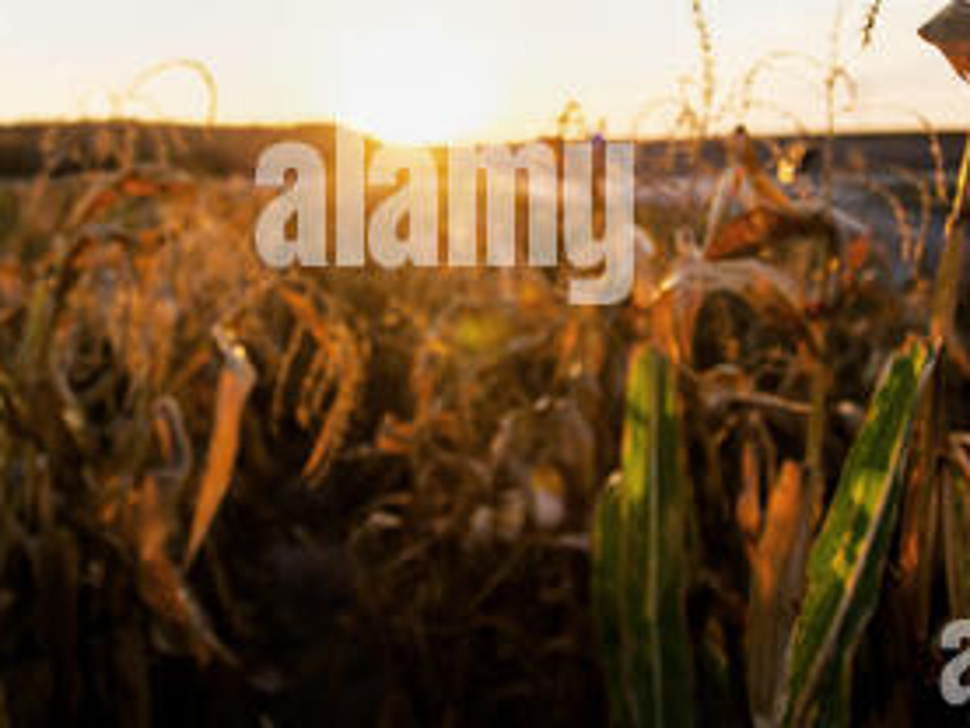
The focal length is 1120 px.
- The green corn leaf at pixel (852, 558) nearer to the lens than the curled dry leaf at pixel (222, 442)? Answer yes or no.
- yes
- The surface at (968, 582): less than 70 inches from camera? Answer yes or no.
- yes
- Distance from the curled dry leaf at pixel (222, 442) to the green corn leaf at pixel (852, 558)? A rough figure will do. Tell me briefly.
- About 30 inches.
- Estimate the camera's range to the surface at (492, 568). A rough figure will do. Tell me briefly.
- I'd estimate 76 inches.
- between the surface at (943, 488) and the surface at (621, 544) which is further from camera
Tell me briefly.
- The surface at (621, 544) is deeper.
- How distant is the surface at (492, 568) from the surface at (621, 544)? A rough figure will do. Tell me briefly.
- About 28 inches, straight-line.
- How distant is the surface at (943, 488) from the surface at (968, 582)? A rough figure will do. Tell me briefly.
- Around 3 inches.
